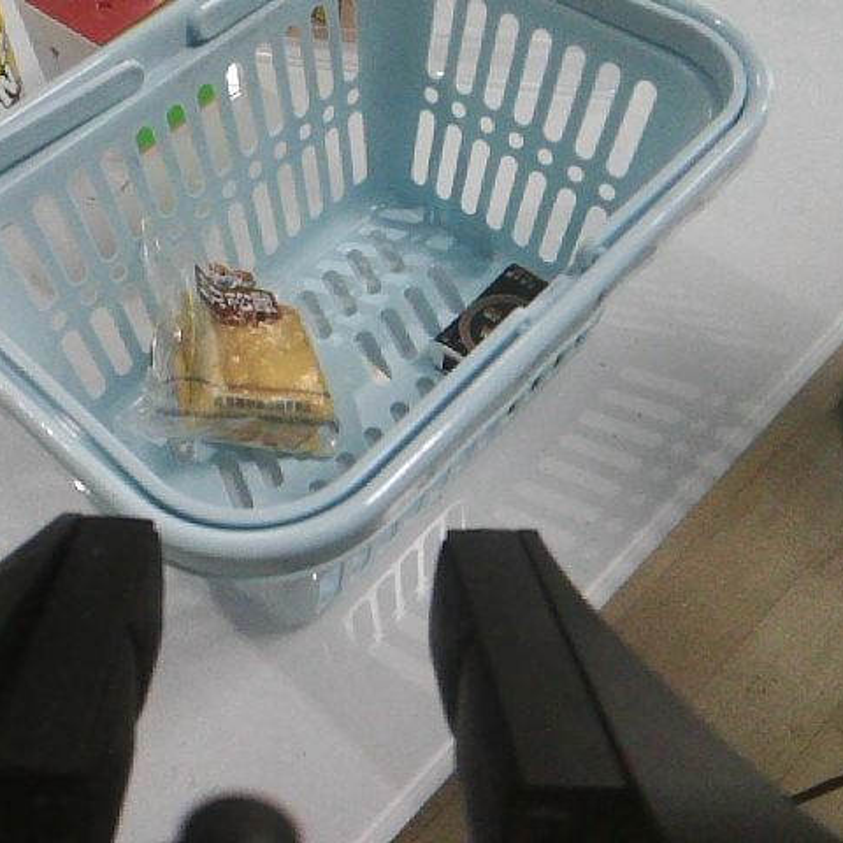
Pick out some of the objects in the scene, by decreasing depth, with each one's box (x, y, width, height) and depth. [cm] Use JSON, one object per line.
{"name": "small black box", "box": [432, 263, 116, 108], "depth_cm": 47.9}
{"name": "wrapped yellow snack", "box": [170, 263, 165, 192], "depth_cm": 42.3}

